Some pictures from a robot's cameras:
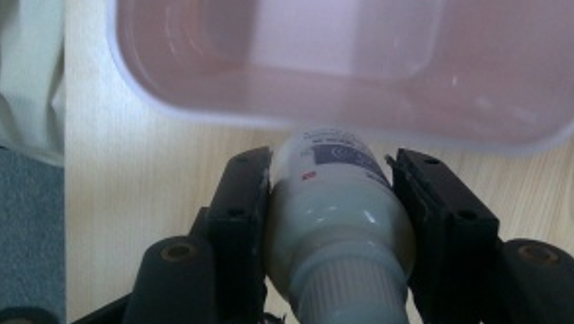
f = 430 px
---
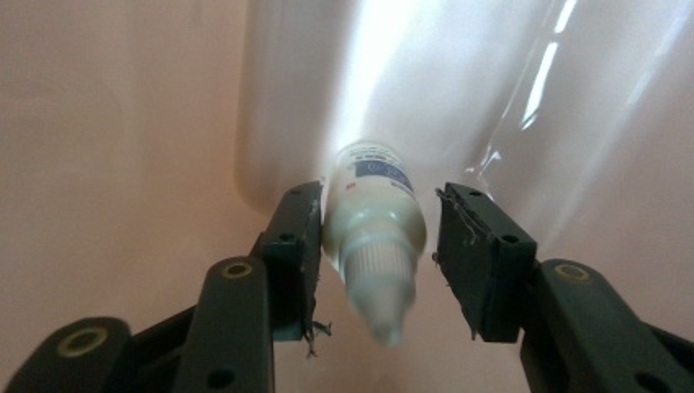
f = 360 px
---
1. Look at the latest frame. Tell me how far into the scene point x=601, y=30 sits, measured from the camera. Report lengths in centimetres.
Depth: 11.8 centimetres.
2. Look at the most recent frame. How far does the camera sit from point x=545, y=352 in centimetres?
Estimated at 6.3 centimetres.
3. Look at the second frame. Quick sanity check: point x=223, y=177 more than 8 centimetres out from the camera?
Yep
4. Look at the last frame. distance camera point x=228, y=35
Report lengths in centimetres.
That's 12.6 centimetres.
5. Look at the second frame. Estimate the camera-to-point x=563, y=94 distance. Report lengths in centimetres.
12.8 centimetres from the camera.
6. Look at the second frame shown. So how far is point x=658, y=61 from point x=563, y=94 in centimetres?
They're about 3.0 centimetres apart.
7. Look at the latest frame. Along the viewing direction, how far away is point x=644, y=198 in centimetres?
Somewhere near 14.4 centimetres.
